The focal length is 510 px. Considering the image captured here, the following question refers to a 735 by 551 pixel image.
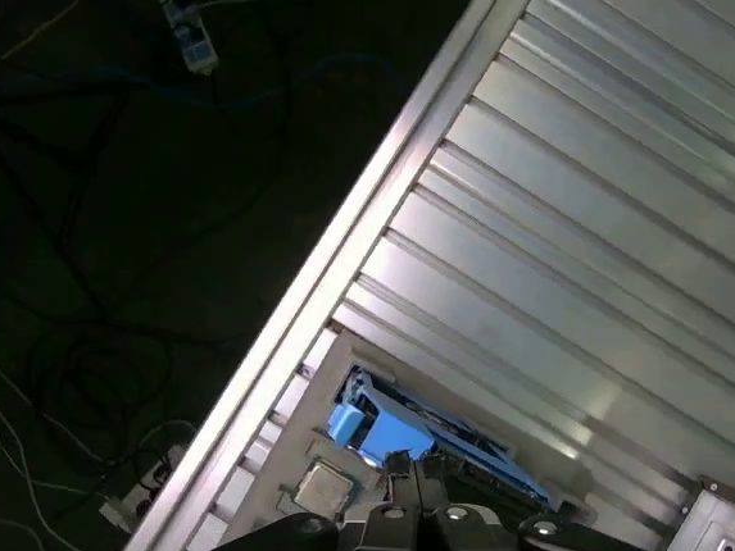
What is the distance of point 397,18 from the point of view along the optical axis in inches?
48.69

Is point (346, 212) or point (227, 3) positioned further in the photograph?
point (227, 3)

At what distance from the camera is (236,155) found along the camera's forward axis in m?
1.197

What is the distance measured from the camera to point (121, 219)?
46.27 inches

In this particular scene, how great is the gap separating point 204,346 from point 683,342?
101.3cm

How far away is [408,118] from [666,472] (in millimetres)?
328

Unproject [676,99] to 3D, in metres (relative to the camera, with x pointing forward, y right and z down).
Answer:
(0.388, 0.238, -0.136)

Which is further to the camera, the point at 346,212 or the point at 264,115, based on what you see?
the point at 264,115

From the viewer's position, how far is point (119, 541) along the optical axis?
1158mm

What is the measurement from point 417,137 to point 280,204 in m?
0.851

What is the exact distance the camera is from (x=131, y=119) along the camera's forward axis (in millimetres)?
1187

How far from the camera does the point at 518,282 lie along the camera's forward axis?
376 millimetres

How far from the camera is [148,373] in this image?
1.168 metres

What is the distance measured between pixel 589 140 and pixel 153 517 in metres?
0.425

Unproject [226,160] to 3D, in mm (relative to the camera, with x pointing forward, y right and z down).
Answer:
(1196, -328, -267)

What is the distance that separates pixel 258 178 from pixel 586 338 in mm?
962

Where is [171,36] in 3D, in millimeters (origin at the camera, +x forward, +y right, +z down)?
(1181, -450, -548)

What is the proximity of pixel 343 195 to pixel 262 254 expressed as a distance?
234 mm

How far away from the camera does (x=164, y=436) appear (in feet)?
3.821

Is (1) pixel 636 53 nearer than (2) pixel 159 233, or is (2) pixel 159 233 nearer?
(1) pixel 636 53

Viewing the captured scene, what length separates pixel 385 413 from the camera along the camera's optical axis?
21.3 cm
